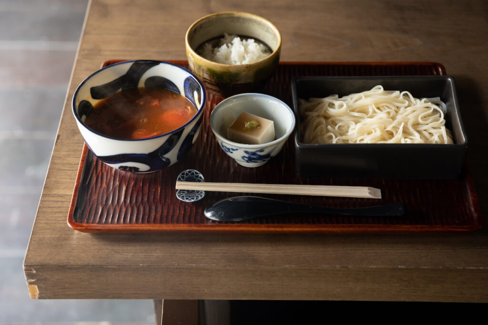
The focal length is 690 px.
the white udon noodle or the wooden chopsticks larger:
The wooden chopsticks.
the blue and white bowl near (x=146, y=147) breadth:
13.3 centimetres.
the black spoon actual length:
19.9 centimetres.
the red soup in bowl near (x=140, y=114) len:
11.8 centimetres.
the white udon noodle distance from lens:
74.5 centimetres.
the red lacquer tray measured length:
40.4 centimetres.
